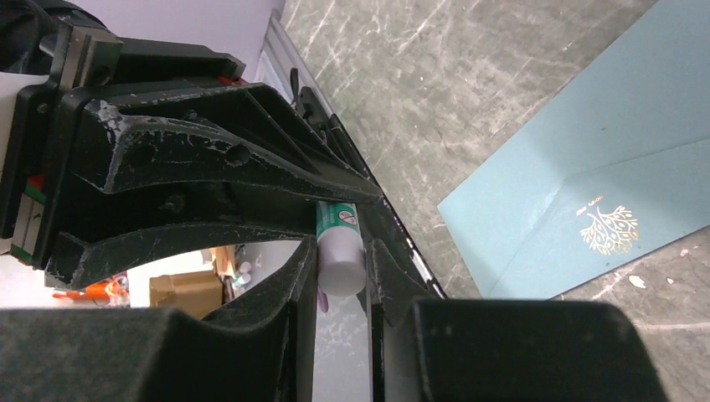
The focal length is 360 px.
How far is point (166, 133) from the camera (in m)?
0.100
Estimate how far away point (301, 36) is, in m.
0.541
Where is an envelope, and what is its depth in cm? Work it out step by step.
Pixel: (588, 193)
Edges: (551, 99), (678, 238)
Apparent size = sqrt((678 - 551)^2 + (238 - 99)^2) = 188 px
Physical size ≈ 10.9 cm
Depth = focal length * physical size / apparent size = 360 * 10.9 / 188 = 20.9 cm
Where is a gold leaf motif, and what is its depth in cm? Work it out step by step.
Pixel: (609, 236)
Edges: (608, 213), (611, 253)
Apparent size = sqrt((611 - 608)^2 + (253 - 213)^2) = 40 px
Physical size ≈ 2.4 cm
Depth = focal length * physical size / apparent size = 360 * 2.4 / 40 = 21.6 cm
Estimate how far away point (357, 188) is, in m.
0.172
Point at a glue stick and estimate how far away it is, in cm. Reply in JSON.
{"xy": [341, 253], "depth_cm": 13.6}
